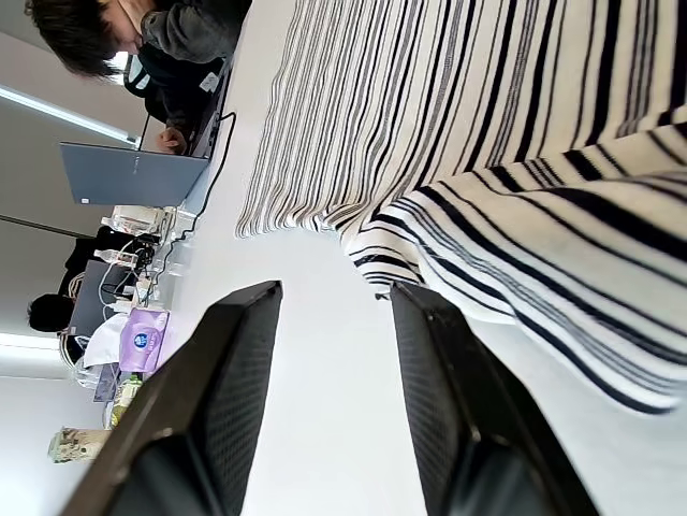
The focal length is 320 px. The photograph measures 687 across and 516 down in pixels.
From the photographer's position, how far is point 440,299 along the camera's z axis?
7.8 centimetres

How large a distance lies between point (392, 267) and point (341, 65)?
22.2 centimetres

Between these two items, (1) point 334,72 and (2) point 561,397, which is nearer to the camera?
(2) point 561,397

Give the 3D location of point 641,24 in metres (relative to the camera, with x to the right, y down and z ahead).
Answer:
(0.095, -0.081, 0.101)

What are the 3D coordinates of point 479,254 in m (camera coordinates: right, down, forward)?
(0.045, -0.008, 0.111)

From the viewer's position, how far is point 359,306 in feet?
0.612

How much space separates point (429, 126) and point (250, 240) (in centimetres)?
26.1

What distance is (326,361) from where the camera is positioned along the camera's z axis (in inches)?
7.96

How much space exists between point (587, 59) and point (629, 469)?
0.427ft

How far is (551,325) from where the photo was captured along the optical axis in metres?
0.096

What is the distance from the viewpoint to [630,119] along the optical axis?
0.323 ft

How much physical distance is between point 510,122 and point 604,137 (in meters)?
0.038

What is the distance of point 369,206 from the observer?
190 millimetres

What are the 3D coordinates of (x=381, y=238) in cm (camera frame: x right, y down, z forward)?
(1.7, -1.8, 15.6)

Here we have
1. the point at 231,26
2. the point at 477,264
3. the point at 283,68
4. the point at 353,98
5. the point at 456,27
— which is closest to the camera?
the point at 477,264

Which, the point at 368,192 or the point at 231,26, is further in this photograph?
the point at 231,26

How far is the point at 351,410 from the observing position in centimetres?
17.5

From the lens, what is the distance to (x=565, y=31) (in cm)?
12.2

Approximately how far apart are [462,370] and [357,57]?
0.274m

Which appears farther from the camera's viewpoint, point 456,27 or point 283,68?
point 283,68

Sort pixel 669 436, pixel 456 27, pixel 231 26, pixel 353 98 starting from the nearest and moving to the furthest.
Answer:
pixel 669 436 < pixel 456 27 < pixel 353 98 < pixel 231 26

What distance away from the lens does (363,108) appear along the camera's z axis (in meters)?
0.233

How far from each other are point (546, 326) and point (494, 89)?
4.21 inches
